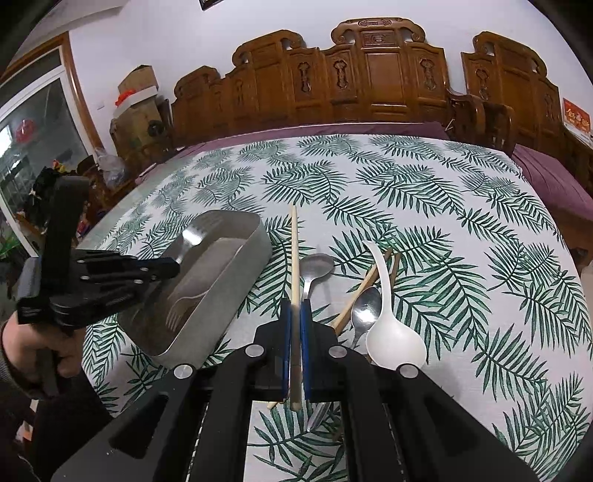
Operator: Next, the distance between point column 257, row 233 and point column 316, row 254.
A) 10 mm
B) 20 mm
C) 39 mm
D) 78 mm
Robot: D
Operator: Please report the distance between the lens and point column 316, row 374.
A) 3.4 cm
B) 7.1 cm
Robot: B
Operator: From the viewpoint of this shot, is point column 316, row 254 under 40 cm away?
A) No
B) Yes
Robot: B
